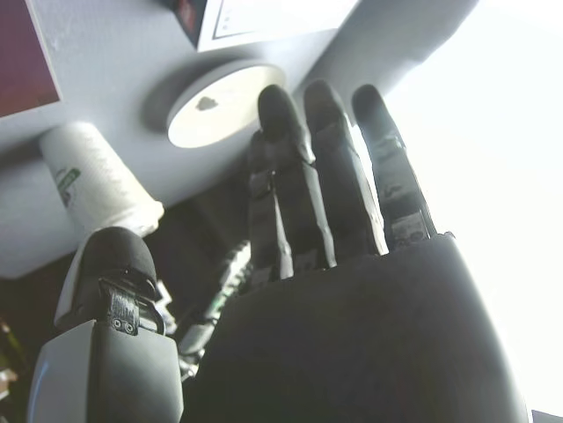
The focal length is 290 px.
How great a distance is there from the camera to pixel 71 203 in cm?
28.9

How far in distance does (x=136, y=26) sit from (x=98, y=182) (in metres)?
0.151

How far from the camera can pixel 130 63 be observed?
28.5cm

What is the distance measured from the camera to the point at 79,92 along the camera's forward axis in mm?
281

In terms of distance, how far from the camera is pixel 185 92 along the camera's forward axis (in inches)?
14.56

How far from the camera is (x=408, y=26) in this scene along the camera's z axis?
445mm

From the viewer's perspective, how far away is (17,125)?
27.3 centimetres

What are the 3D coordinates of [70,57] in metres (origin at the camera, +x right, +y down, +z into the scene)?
(-0.196, -0.143, 0.241)

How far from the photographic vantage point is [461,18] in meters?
0.410

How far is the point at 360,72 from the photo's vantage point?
0.528 meters

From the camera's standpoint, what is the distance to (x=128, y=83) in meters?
0.307

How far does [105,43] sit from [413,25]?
42.1 centimetres

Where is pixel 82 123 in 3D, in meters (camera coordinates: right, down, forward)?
(-0.245, -0.113, 0.321)

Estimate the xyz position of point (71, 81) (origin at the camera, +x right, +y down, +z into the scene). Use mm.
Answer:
(-213, -133, 264)

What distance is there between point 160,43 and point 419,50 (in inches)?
15.17
